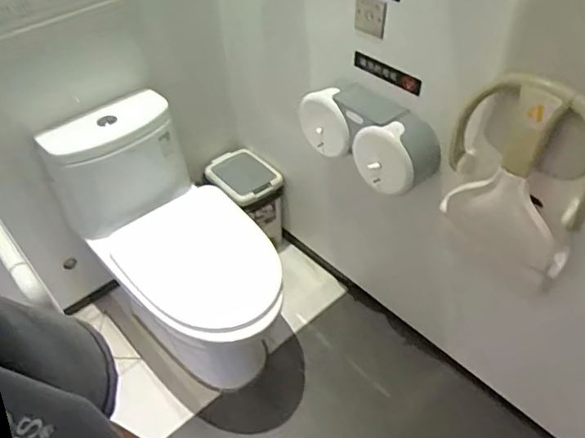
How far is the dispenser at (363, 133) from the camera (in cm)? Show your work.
Opposite edges: (307, 94), (430, 176)
Real size: about 37.4 cm
Apparent size = sqrt((430 - 307)^2 + (176 - 94)^2) = 148 px
Focal length: about 510 px
Depth = focal length * real size / apparent size = 510 * 37.4 / 148 = 128.9 cm
